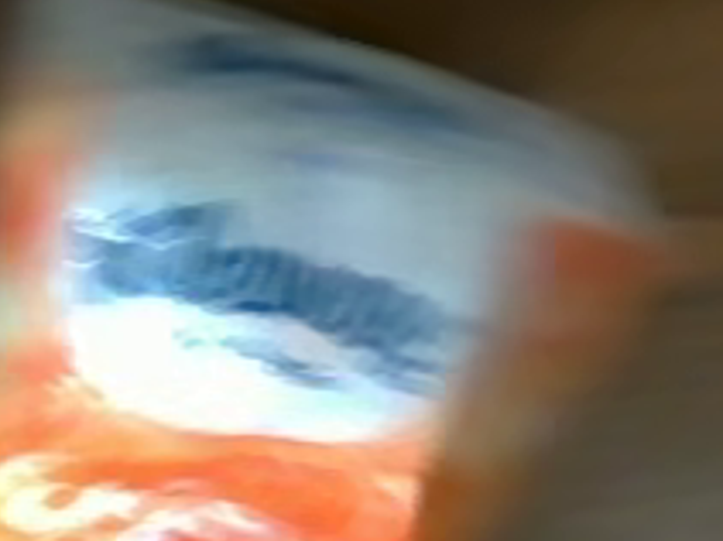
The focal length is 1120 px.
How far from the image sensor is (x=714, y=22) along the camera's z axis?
130 millimetres

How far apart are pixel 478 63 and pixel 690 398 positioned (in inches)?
2.84

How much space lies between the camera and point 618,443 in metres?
0.173

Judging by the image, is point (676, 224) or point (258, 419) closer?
point (258, 419)

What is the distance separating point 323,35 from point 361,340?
0.121ft

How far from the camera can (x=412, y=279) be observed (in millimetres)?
92

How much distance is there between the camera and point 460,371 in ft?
0.318

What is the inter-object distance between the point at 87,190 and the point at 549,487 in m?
0.111

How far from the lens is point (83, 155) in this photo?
81 millimetres

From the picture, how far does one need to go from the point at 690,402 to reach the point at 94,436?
106 millimetres

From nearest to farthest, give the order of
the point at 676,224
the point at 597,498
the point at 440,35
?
1. the point at 440,35
2. the point at 676,224
3. the point at 597,498

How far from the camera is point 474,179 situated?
95 millimetres

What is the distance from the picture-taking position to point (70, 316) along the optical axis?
84 millimetres

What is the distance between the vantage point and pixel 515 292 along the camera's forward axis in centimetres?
9.9

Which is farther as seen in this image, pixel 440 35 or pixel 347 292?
pixel 440 35

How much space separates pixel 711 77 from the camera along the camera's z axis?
0.442ft

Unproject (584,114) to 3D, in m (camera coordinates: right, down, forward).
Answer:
(0.023, -0.017, 0.132)

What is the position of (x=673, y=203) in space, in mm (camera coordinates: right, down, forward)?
(36, -8, 145)

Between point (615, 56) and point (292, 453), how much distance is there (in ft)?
0.196

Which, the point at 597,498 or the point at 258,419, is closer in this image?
the point at 258,419

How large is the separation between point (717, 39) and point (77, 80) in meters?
0.077

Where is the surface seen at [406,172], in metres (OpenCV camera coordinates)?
(0.003, -0.008, 0.091)

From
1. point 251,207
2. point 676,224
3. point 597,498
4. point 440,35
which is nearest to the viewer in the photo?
point 251,207
